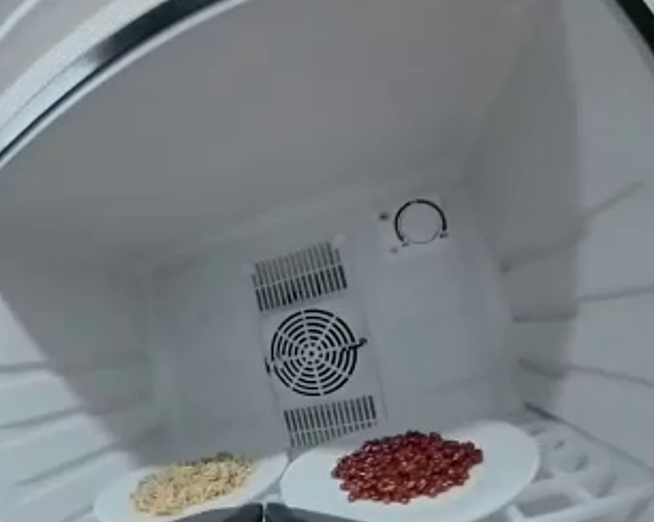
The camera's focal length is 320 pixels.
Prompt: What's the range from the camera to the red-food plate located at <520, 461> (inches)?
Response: Somewhere near 5.9 inches.

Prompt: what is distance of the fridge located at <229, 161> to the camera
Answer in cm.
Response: Its depth is about 21.5 centimetres.

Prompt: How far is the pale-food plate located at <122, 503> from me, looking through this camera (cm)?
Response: 15.2 centimetres from the camera.

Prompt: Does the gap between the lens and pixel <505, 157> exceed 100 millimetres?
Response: yes

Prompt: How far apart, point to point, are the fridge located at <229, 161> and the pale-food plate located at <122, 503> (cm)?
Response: That's roughly 25.3 centimetres.

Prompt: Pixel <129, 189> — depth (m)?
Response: The depth is 0.198 metres.

